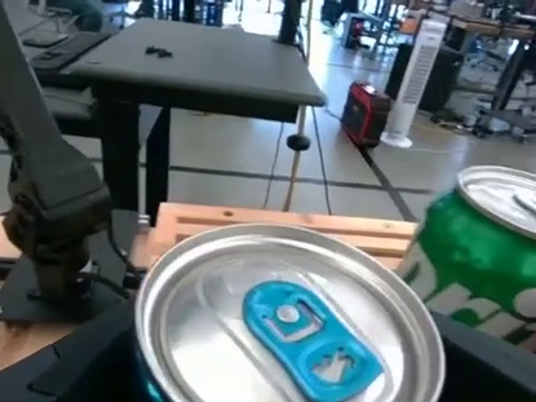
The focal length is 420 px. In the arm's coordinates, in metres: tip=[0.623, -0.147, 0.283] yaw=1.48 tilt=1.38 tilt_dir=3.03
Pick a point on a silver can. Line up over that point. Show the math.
Silver can: pixel (291, 339)
Going straight down, the gripper lands at: (268, 305)
Gap right in the image ≈ -0.001 m
Gap up in the image ≈ -0.029 m
Image right, in the arm's axes = (cos(yaw), sin(yaw)) = (cos(1.48), sin(1.48)) = (0.091, 0.996)
Image up, in the arm's axes = (-sin(yaw), cos(yaw)) = (-0.996, 0.091)
Move = gap right × image right + gap up × image up = -0.001 × (0.091, 0.996) + (-0.029) × (-0.996, 0.091) = (0.029, -0.004) m
New position = tip + move = (0.623, -0.147) + (0.029, -0.004) = (0.652, -0.151) m
Length of the move = √(0.029² + (-0.004)²) = 0.029 m
Lined up already (within 0.02 m)? 0.029 ≥ 0.02, so no
